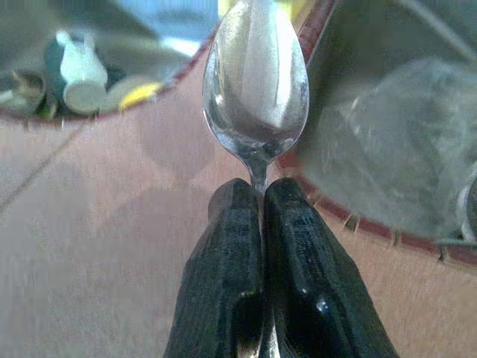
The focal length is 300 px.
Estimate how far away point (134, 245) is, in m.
0.14
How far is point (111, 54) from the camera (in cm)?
51.6
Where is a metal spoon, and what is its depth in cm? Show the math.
Pixel: (255, 78)
Endpoints: (203, 96), (308, 96)
Size in the image = 308 - 203 = 105 px
Actual size: about 4.1 cm
Depth = focal length * actual size / size in the image = 300 * 4.1 / 105 = 11.7 cm
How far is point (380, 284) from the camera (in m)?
0.12
